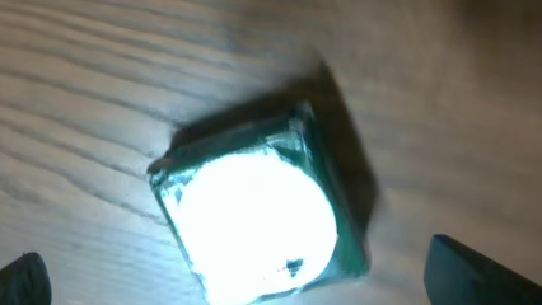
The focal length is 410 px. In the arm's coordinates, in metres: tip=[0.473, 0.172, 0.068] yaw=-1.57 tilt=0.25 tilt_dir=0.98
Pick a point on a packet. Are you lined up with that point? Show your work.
Packet: at (256, 209)
Going straight down, the gripper lands at: (256, 193)
Gap right in the picture ≈ 0.000 m
Gap up in the picture ≈ -0.006 m
Picture right, in the arm's axes = (cos(yaw), sin(yaw)) = (cos(-1.57), sin(-1.57)) = (0.001, -1.000)
Picture up, in the arm's axes = (-sin(yaw), cos(yaw)) = (1.000, 0.001)
Move = gap right × picture right + gap up × picture up = 0.000 × (0.001, -1.000) + (-0.006) × (1.000, 0.001) = (-0.006, 0.000) m
New position = tip + move = (0.473, 0.172) + (-0.006, 0.000) = (0.467, 0.172) m
Length of the move = √((-0.006)² + 0.000²) = 0.006 m
Lined up (within 0.02 m)? 0.006 < 0.02, so yes
